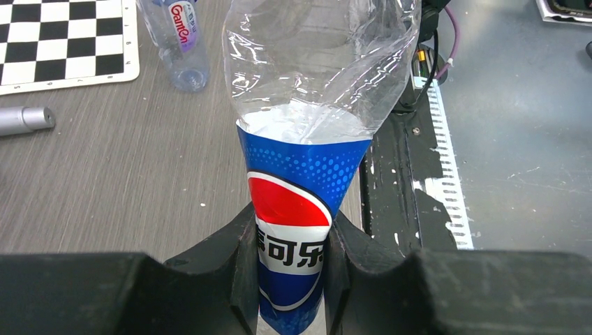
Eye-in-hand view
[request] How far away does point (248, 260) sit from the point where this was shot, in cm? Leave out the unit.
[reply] 9.2
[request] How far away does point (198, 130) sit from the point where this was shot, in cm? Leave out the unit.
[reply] 39.2
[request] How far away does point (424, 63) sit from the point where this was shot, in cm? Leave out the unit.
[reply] 48.1
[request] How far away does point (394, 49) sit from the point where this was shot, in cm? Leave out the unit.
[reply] 9.2
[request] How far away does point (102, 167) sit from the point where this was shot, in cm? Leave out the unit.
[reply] 35.8
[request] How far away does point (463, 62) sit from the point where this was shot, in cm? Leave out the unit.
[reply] 49.5
